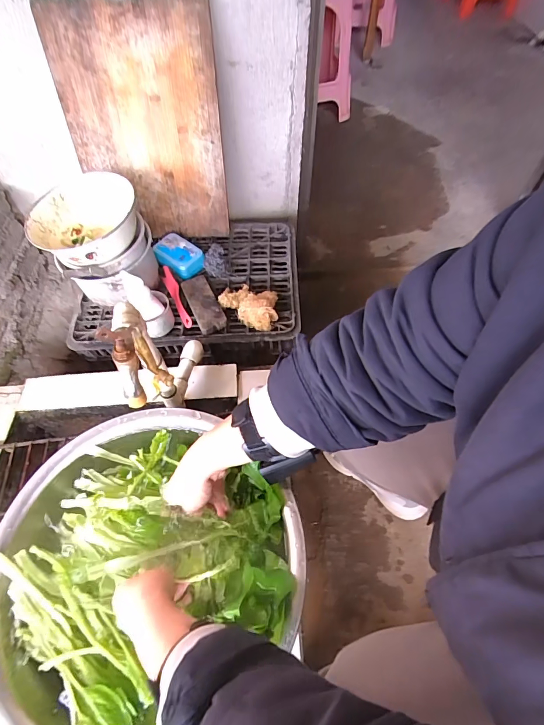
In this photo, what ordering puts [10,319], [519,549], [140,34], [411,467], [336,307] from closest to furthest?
1. [519,549]
2. [411,467]
3. [140,34]
4. [10,319]
5. [336,307]

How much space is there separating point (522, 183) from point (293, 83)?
3.824ft

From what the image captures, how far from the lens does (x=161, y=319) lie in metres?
0.718

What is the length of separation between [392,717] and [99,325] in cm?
79.8

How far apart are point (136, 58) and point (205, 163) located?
20.4cm

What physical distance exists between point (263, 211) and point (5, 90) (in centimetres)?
60.4

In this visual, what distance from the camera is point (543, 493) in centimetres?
18.0

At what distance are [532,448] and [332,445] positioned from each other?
7.11 inches

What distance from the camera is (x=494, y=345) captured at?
0.216 m

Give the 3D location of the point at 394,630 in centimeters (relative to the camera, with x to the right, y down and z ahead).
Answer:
(11.9, 26.1, 34.3)

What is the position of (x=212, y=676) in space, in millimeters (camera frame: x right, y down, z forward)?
(-40, 212, 234)

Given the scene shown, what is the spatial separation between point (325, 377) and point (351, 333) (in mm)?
45

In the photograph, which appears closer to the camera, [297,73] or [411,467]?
[411,467]

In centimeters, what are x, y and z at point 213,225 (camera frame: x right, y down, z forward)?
(-14.3, -33.4, 90.4)

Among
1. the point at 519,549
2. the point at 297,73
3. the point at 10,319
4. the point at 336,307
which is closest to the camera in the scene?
the point at 519,549

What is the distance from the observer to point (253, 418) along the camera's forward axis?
379 millimetres

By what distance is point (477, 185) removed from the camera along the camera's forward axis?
4.918 ft

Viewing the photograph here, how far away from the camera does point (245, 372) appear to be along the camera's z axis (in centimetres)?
70.9

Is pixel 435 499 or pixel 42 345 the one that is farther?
pixel 42 345

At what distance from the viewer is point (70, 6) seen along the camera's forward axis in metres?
0.641

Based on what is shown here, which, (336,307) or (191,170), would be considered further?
(336,307)

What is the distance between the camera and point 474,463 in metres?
0.214

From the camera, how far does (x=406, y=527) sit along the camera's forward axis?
2.559 feet
